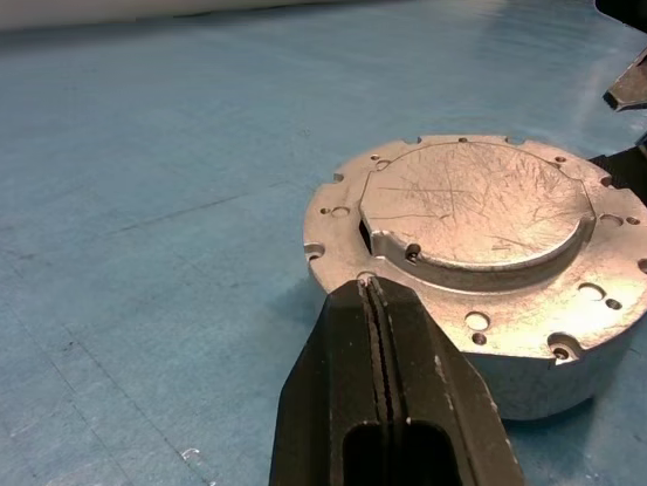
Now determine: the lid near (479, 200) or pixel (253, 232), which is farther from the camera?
Pixel (253, 232).
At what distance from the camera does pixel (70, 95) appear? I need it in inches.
12in.
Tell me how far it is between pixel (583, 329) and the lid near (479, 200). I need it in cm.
4cm.
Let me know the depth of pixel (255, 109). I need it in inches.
12in.
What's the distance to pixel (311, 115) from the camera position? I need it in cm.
29cm.
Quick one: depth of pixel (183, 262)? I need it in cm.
17cm.
